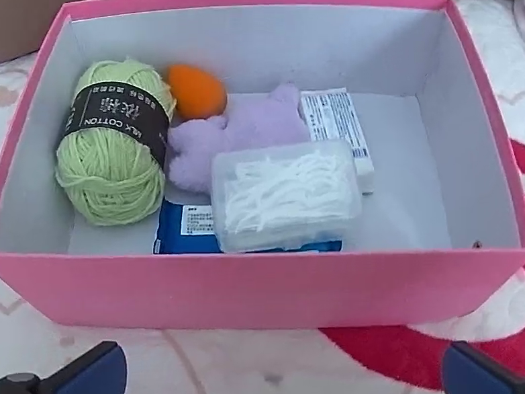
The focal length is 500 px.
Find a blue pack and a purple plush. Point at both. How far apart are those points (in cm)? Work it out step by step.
Blue pack: pixel (186, 226), depth ≈ 33.1 cm
Purple plush: pixel (250, 123), depth ≈ 35.3 cm
Gap across the image ≈ 8.4 cm
Depth gap = 35.3 - 33.1 = 2.2 cm
Total distance = sqrt(gap across the image^2 + depth gap^2) = sqrt(8.4^2 + 2.2^2) = 8.7 cm
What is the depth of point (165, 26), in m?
0.340
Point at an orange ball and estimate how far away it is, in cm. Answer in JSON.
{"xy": [198, 93], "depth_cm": 36.9}
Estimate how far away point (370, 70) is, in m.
0.389
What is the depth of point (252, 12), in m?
0.335
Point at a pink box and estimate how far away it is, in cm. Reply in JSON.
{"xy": [444, 232], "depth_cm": 35.3}
